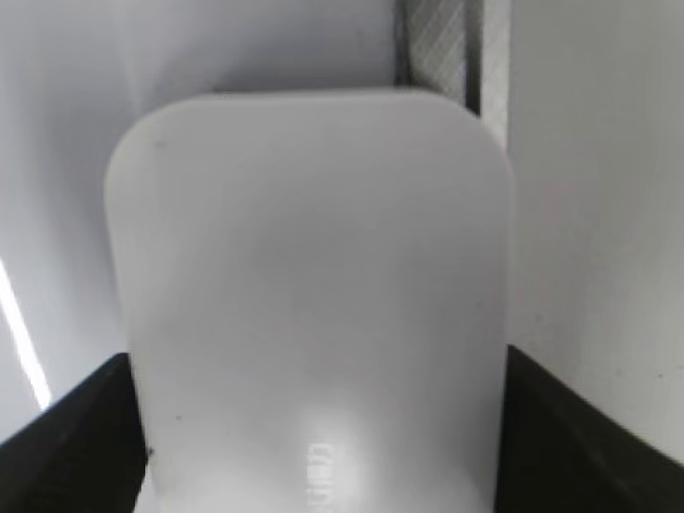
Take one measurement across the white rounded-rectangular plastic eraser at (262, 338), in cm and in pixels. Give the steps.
True span ≈ 6.0 cm
Edges: (129, 338), (505, 338)
Span in pixels = 505 - 129 = 376 px
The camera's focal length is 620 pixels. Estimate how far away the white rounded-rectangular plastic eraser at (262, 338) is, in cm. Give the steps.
Depth = focal length × true span / span in pixels = 620 × 6.0 / 376 = 9.9 cm
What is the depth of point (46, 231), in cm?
14.3
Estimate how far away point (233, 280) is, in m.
0.097
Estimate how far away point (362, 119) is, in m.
0.088
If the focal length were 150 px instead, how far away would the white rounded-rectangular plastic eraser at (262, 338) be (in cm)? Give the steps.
Depth = focal length × true span / span in pixels = 150 × 6.0 / 376 = 2.4 cm
